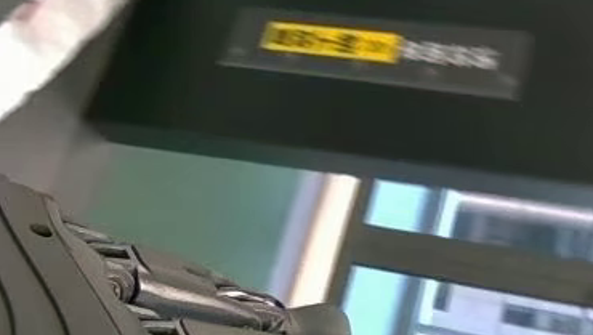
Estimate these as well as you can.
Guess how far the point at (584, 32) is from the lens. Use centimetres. Approx. 40.6cm
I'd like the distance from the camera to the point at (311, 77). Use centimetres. Approx. 45.9cm
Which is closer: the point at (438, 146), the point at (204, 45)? The point at (438, 146)
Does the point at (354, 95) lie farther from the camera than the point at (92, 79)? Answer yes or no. No
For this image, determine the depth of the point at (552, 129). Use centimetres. Approx. 38.9cm
